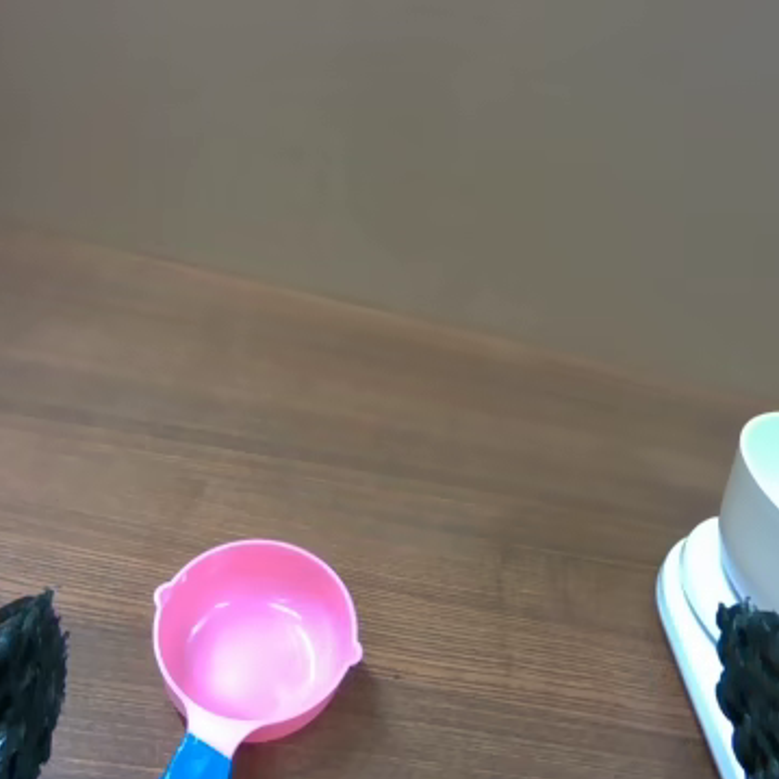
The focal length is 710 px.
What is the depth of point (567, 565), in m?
0.39
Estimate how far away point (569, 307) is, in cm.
62.2
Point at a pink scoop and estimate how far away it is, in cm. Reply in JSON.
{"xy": [259, 649], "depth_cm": 28.5}
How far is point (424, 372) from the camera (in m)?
0.54
